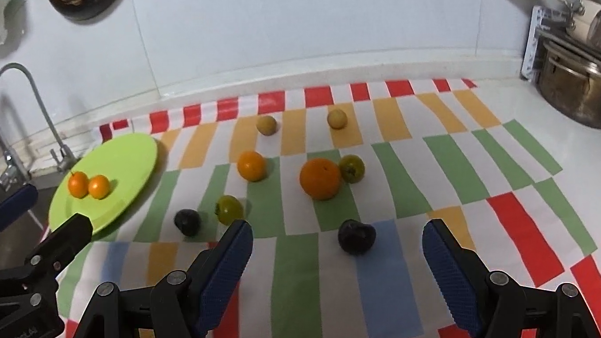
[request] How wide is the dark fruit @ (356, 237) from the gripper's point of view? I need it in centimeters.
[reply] 2.9 centimeters
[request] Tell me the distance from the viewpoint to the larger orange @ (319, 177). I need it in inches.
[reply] 9.9 inches
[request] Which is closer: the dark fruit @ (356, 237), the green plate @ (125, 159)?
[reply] the dark fruit
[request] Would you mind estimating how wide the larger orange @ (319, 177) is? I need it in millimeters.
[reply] 39 millimeters
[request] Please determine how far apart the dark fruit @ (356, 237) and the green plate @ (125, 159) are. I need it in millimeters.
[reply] 366 millimeters
